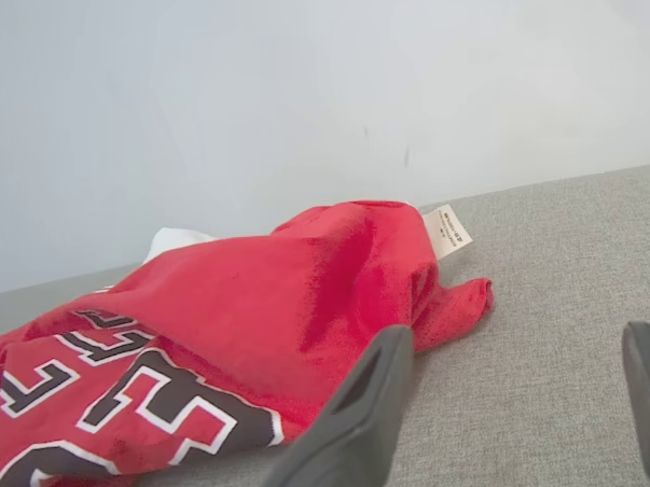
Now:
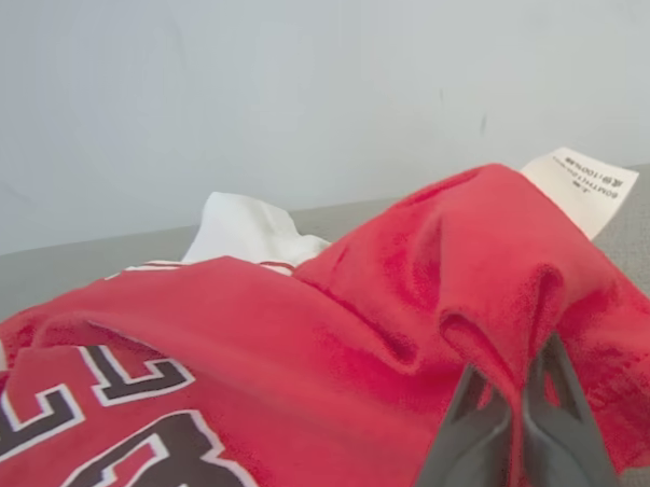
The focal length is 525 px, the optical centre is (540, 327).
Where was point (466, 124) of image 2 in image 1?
[390, 158]
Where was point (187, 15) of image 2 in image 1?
[127, 73]
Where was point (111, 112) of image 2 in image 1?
[55, 163]
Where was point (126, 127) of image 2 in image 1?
[70, 177]
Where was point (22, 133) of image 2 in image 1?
out of view
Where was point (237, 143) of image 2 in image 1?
[178, 186]
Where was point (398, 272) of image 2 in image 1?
[313, 253]
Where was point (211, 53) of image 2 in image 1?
[151, 105]
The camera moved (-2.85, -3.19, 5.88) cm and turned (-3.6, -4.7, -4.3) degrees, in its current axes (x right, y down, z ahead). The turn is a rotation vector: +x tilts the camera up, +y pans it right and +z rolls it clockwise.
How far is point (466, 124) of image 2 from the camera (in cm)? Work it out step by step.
Same point in image 1: (390, 158)
Lens distortion: small
With the camera's turn undone = (390, 158) rotated by (3.6, 4.7, 4.3) degrees = (447, 115)
Shift in x = 447 − 466 = -19 px
Pixels from centre = 447 − 540 = -93 px
Depth = (focal length × move right − pixels from centre × move ahead) / shift = (525 × (-2.85) − (-93) × 5.88) / (-19) = (-1496.25 − (-546.84)) / (-19) = -949.41 / (-19) = 50.0 cm
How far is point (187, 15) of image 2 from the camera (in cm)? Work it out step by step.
Same point in image 1: (127, 73)
Lens distortion: too large to triangulate
Depth by eye ≈ 46.9 cm
